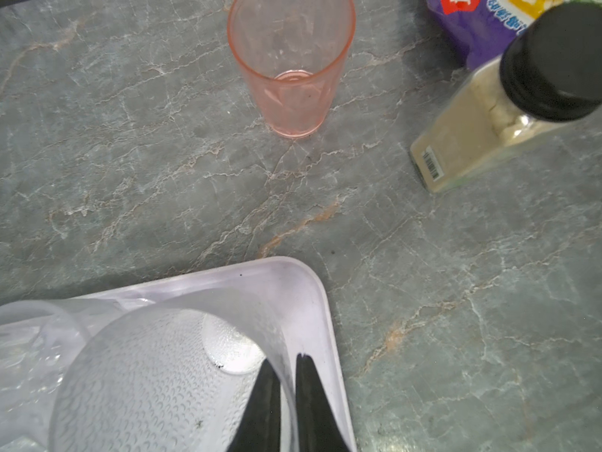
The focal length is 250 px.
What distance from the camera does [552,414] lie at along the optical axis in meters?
0.182

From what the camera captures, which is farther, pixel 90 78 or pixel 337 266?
pixel 90 78

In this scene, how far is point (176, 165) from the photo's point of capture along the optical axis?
0.702ft

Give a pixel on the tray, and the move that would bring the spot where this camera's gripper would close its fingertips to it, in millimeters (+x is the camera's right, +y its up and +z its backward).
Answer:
(307, 281), offset (12, 11, -97)

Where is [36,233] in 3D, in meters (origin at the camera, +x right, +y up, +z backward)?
(-0.233, -0.006, -0.207)

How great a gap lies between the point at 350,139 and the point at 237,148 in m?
0.096

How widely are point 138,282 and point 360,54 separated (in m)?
0.264

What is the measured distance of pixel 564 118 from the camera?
0.114m

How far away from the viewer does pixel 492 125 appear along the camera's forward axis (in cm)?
13.1

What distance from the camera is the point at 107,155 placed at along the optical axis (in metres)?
0.216

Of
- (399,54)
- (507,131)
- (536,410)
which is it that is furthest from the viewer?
(399,54)

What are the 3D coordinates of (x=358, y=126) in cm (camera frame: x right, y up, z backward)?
(4.8, 7.8, -21.6)

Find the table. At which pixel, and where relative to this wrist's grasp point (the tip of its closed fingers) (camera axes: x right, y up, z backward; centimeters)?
[128,176], offset (-14.5, 9.1, -11.9)

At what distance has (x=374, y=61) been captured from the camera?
22.5 cm

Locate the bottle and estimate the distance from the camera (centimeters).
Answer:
(518,98), 11.4 centimeters

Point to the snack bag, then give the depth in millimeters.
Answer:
(480,28), 211 millimeters

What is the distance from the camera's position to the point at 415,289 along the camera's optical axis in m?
0.196

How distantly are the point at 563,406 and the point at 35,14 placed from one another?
553mm

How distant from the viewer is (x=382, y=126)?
8.50 inches

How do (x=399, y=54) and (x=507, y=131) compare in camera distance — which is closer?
(x=507, y=131)

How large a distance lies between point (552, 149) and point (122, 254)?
0.354m

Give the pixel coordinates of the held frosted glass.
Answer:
[151, 384]

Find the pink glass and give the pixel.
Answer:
[292,66]
